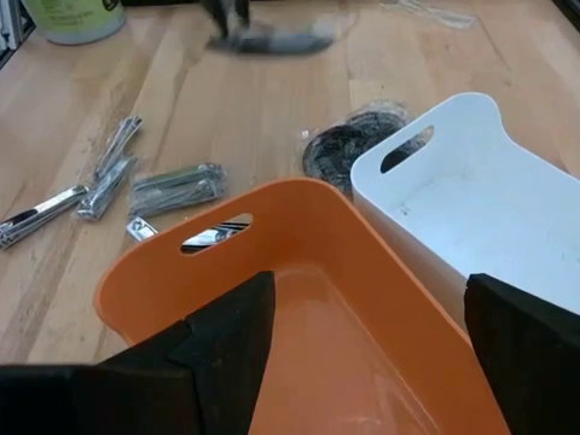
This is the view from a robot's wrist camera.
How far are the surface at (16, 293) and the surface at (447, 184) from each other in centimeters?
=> 34
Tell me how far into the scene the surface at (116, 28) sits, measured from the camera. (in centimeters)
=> 53
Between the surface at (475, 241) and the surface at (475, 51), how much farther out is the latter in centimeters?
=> 16
